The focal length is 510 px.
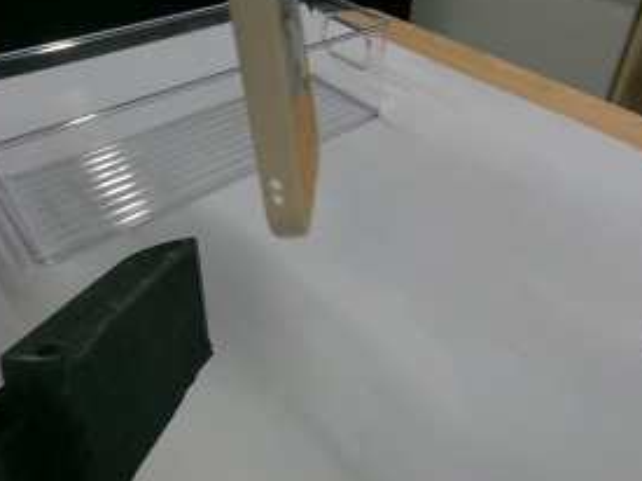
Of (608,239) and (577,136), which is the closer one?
(608,239)

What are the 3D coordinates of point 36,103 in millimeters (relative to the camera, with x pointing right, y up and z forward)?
(-219, 107, 420)

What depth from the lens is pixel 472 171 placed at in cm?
33.6

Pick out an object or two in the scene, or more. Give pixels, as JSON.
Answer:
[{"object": "clear tray", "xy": [22, 197]}]

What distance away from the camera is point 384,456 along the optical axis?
200mm

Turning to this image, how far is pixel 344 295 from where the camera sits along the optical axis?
0.26 m

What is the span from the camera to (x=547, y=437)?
0.657 ft

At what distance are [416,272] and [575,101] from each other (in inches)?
11.64

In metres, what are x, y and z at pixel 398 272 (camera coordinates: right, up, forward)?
(0.042, -0.017, 0.273)

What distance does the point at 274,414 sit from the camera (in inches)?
8.53

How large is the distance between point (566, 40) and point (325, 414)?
57.80 inches

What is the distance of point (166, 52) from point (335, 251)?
0.32 m

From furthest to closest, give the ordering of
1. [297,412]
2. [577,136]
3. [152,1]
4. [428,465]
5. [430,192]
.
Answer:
[152,1], [577,136], [430,192], [297,412], [428,465]

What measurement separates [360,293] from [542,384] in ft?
0.32

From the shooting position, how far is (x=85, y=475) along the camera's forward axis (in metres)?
0.07

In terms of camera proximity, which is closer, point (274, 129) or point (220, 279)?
point (274, 129)

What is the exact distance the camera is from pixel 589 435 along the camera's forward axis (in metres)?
0.20

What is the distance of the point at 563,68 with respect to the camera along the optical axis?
138.7 centimetres
